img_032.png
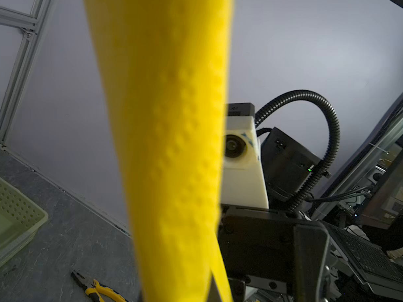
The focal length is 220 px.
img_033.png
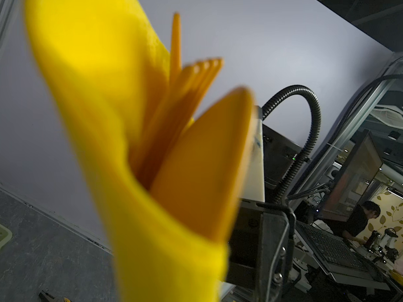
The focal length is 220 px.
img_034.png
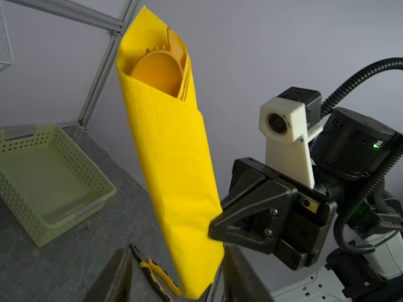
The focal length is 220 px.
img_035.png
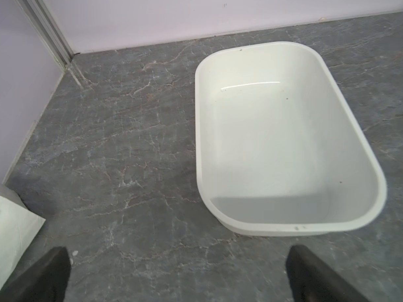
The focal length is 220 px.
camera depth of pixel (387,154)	30cm
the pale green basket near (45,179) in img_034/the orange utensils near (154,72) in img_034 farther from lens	the pale green basket
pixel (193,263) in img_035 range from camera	25cm
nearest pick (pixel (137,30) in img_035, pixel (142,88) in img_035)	pixel (142,88) in img_035
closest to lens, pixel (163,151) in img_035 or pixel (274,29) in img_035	pixel (163,151) in img_035
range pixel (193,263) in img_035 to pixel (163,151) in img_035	15cm
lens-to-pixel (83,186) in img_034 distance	64cm
